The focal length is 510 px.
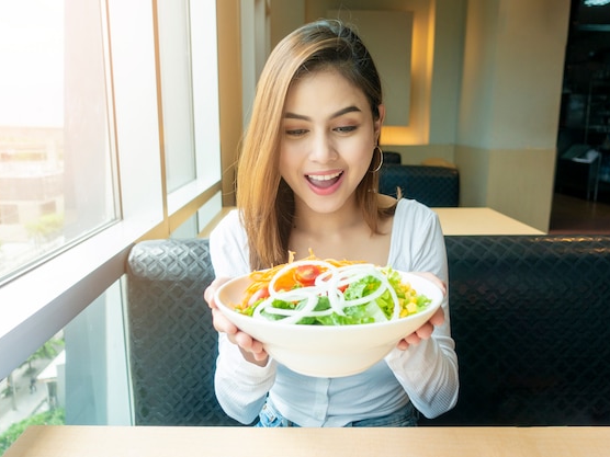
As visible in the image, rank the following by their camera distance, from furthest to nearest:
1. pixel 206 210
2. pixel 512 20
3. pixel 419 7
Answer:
pixel 419 7, pixel 512 20, pixel 206 210

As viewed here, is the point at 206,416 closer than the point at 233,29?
Yes

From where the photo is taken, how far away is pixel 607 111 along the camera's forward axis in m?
8.64

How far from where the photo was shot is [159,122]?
1527mm

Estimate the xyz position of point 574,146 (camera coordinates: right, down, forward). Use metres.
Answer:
(4.87, -1.49, 9.23)

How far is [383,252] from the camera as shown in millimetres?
1151

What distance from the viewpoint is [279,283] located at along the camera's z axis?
2.21 ft

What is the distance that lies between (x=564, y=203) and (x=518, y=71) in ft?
11.8

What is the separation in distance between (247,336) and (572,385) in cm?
108

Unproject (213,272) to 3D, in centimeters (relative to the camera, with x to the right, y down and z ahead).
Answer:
(-23, 11, 125)

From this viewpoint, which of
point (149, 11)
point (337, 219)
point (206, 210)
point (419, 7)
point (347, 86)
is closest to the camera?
point (347, 86)

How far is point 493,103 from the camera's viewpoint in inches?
200

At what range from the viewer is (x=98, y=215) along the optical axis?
148cm

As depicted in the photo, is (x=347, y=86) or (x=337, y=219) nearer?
(x=347, y=86)

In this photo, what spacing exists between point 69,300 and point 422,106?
6.67m

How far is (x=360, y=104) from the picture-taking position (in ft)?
3.30

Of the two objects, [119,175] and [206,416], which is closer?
[206,416]

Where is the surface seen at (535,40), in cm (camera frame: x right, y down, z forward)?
(222, -181, 491)

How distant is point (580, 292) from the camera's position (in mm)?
1271

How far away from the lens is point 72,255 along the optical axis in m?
1.18

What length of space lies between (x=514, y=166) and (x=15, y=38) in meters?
4.89

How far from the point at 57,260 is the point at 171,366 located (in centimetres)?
39

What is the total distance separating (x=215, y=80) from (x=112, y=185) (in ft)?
4.53
